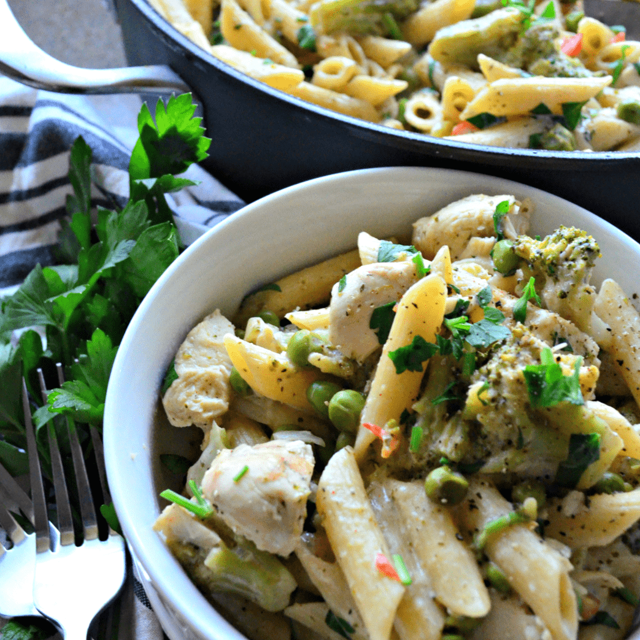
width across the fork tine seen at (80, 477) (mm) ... 3
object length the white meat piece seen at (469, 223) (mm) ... 31
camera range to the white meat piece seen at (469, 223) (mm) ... 325
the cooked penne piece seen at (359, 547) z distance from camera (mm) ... 277
